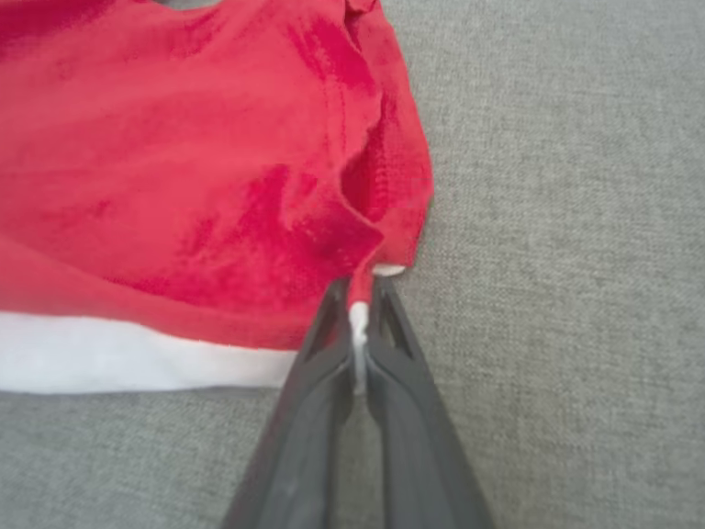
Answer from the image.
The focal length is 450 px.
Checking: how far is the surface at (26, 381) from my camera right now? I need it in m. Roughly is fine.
0.11
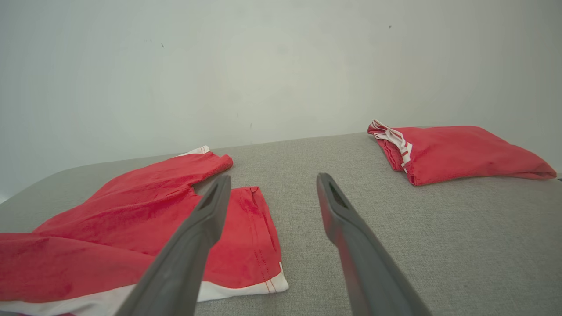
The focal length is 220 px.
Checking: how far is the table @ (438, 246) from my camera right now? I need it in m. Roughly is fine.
0.21
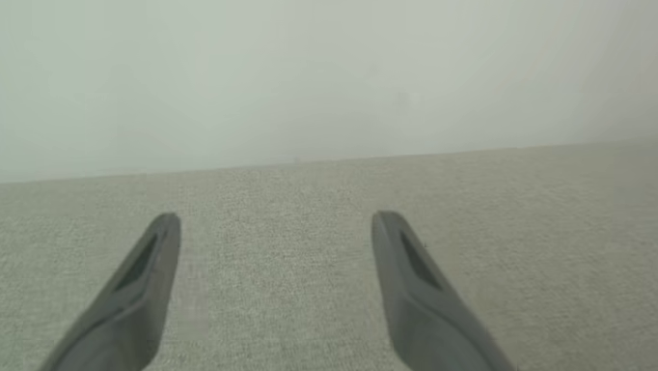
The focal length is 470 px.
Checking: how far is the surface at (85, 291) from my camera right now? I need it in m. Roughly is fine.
0.21
